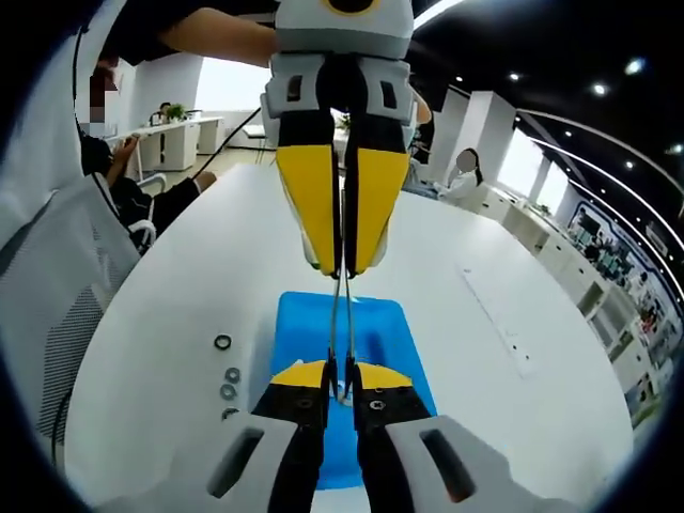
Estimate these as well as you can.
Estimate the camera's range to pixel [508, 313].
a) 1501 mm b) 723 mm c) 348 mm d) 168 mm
c
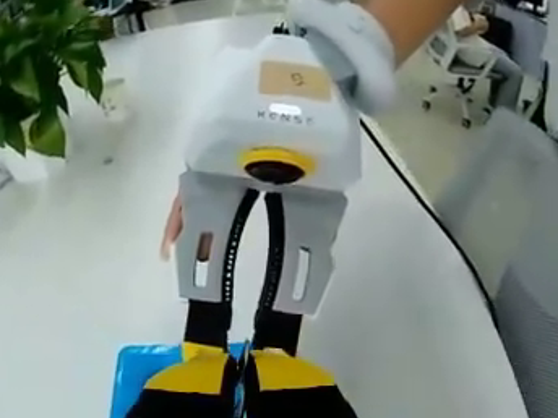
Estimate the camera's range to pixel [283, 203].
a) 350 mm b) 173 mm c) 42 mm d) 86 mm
b
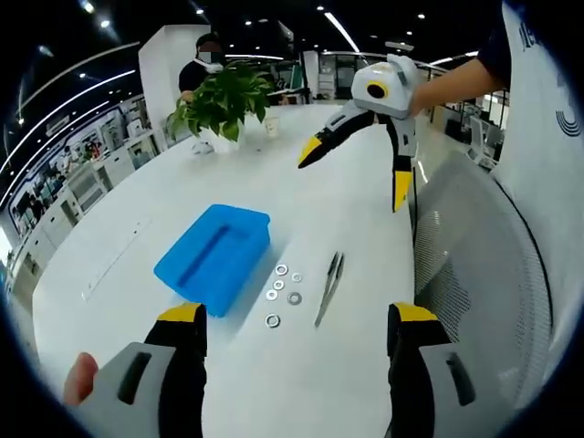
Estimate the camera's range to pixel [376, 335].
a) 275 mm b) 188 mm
b
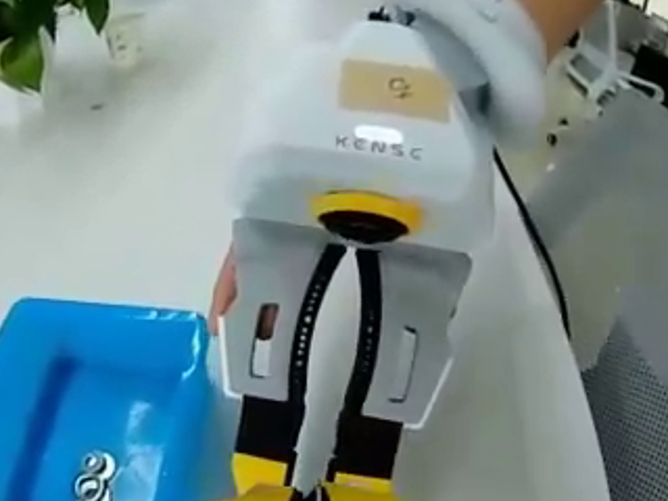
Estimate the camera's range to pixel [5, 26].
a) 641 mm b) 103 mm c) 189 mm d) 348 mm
d
